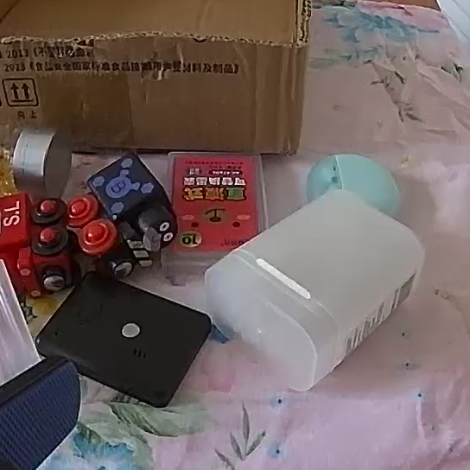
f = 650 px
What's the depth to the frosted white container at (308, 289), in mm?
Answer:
262
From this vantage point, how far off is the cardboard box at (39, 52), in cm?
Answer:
33
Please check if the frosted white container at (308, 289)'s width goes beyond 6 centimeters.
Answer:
yes
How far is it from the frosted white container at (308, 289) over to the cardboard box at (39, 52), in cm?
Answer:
20
